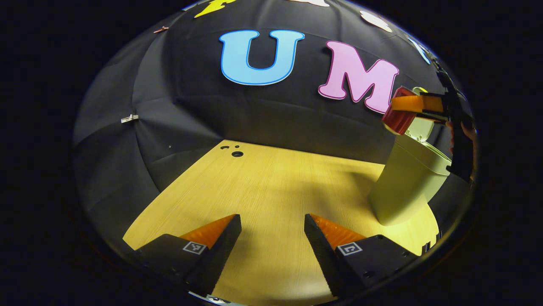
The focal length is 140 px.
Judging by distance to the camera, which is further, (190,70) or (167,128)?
(167,128)

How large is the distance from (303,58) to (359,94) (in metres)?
0.276

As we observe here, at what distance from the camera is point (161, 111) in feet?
1.471

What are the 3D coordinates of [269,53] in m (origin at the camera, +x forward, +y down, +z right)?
(0.366, -0.435, -0.012)

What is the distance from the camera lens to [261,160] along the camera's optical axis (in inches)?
22.98

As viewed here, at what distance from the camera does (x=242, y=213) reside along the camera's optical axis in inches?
12.64

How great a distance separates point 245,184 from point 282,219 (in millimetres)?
179

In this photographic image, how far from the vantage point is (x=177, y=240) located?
6.6 cm

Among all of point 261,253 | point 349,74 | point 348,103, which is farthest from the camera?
point 348,103

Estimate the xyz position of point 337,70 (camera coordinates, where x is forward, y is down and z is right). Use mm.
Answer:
(378, -377, 253)

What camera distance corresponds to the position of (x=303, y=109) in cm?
51.3

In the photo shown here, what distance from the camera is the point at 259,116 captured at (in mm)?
565

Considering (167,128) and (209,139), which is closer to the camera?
(167,128)

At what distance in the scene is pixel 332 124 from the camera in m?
0.536

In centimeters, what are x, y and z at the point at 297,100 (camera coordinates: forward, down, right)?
(49.2, -25.4, 9.8)

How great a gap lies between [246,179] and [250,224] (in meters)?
0.194

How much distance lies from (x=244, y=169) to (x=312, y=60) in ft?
1.797

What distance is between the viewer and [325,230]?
0.106 m

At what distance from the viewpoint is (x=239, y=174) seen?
0.475 meters

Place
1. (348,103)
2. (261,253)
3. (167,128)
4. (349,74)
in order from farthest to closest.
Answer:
(167,128)
(348,103)
(349,74)
(261,253)

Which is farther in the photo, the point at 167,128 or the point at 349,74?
the point at 167,128

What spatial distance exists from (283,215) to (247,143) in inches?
19.59

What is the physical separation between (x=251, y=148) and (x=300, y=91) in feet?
1.268
